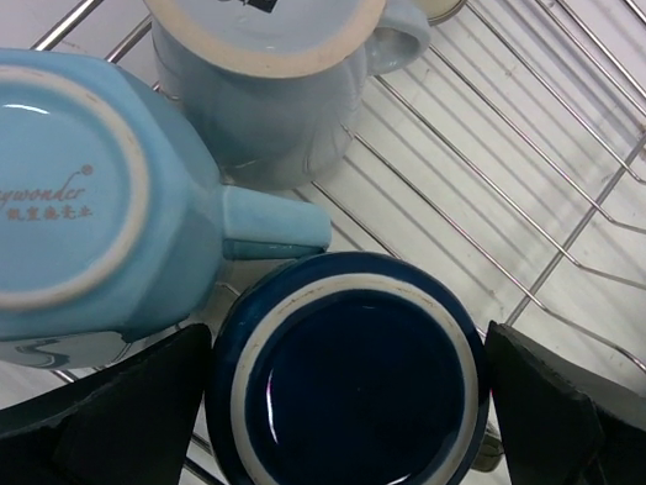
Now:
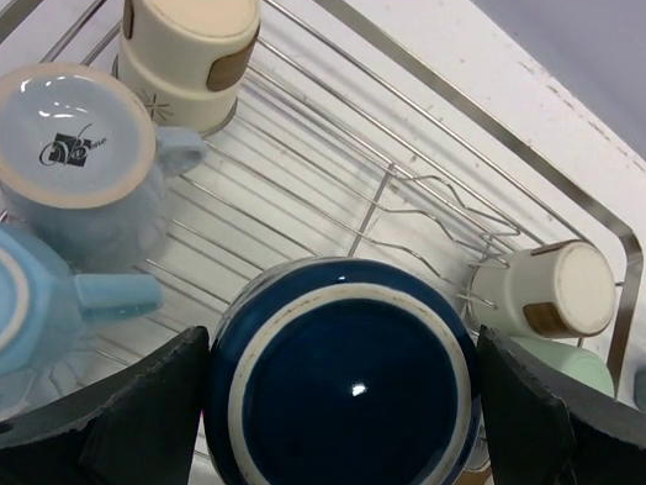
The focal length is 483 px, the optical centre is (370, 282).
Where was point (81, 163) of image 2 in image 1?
[269, 7]
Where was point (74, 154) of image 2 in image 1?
out of view
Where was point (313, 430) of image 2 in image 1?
moved
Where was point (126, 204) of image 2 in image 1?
[318, 88]
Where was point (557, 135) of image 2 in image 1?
out of view
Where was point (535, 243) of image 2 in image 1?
out of view
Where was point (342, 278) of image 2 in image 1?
moved
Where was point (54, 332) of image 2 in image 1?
[178, 273]
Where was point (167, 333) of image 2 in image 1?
hidden
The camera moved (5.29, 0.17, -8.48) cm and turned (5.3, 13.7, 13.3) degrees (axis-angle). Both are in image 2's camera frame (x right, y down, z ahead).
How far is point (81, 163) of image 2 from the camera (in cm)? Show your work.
In image 1: (269, 7)
Lens distortion: small
Corrected for the turn = (269, 7) rotated by (-5.3, -13.7, -13.3) degrees = (87, 85)
Parallax in y = 85 - 163 = -78 px
Pixels from centre = 85 - 282 = -197 px
Depth = (focal length * move down - pixels from centre * move ahead) / parallax = (483 * 0.17 - (-197) * (-8.48)) / (-78) = (82.11 - 1670.56) / (-78) = -1588.45 / (-78) = 20.4 cm
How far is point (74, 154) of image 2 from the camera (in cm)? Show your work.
In image 1: out of view, so can't triangulate
Depth ≈ 20.2 cm
